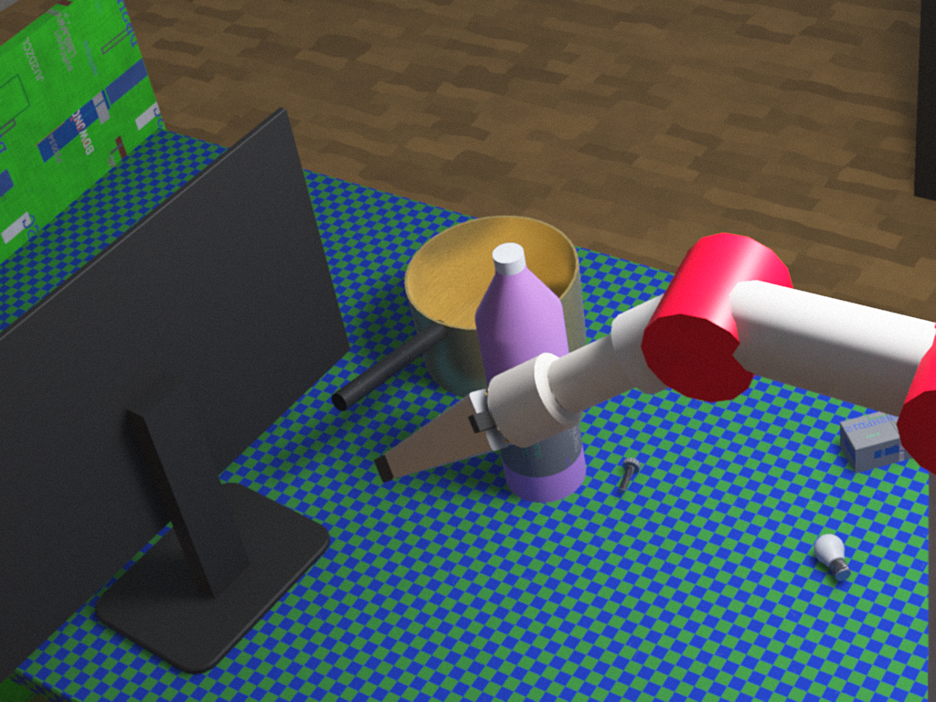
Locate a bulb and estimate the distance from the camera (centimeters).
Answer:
[832,556], 165.4 centimeters

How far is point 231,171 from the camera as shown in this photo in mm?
1596

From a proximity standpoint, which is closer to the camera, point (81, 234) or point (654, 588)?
point (654, 588)

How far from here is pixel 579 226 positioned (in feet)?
10.513

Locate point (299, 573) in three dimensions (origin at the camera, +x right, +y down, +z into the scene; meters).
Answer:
(-0.177, 0.234, 1.762)

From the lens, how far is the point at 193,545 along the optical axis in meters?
1.693

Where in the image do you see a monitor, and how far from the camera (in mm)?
(166, 415), 1595 mm

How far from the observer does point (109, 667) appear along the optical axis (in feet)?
5.635

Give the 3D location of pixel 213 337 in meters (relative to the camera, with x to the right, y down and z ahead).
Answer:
(-0.251, -0.013, 1.653)

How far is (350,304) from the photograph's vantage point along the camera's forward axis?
2.085 metres

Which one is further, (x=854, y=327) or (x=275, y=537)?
(x=275, y=537)

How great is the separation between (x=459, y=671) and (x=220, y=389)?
0.368 metres

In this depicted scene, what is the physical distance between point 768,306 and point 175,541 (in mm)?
902

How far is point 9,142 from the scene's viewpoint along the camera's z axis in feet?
7.249

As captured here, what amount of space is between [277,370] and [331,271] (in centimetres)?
40.7

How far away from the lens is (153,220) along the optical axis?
1.533 meters

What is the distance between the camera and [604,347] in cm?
121.7

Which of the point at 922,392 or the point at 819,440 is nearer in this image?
the point at 922,392

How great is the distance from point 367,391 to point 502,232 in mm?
323
